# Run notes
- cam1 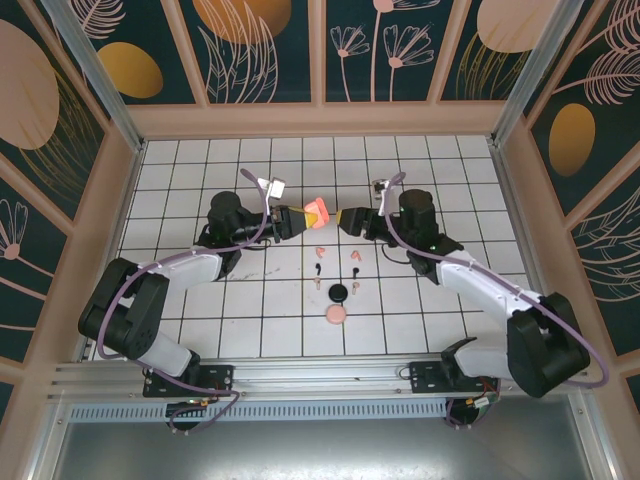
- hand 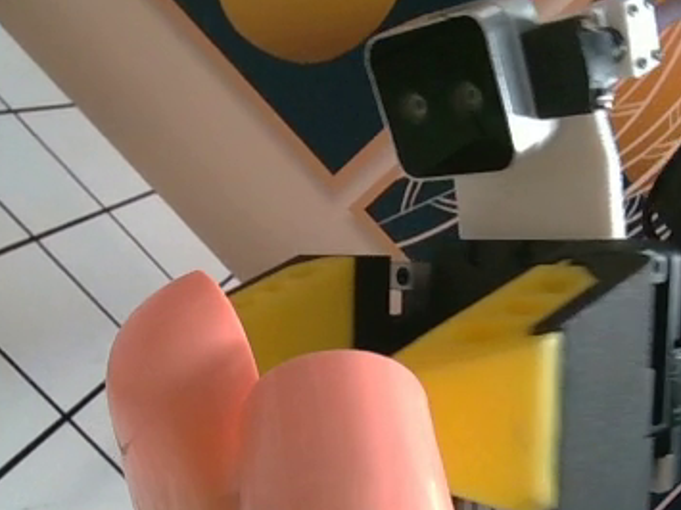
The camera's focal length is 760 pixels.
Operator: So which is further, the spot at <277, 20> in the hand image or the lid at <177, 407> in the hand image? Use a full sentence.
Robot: Seen from the camera, of the spot at <277, 20> in the hand image and the lid at <177, 407> in the hand image the further one is the spot at <277, 20> in the hand image.
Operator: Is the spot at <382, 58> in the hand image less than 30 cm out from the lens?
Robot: yes
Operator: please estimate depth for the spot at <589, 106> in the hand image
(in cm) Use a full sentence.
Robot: Along the camera's viewing axis, the spot at <589, 106> in the hand image is 19.2 cm out.
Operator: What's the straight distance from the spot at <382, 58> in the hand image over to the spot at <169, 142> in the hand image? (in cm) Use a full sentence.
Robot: Between the spot at <382, 58> in the hand image and the spot at <169, 142> in the hand image, the distance is 55.9 cm.
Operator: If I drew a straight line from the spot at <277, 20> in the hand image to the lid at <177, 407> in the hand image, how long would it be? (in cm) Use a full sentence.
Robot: Measured point to point, the spot at <277, 20> in the hand image and the lid at <177, 407> in the hand image are 65.4 cm apart.
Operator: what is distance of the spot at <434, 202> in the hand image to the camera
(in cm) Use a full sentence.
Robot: From where the picture was taken, the spot at <434, 202> in the hand image is about 71.1 cm away.
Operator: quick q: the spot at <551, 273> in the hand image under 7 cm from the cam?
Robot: no
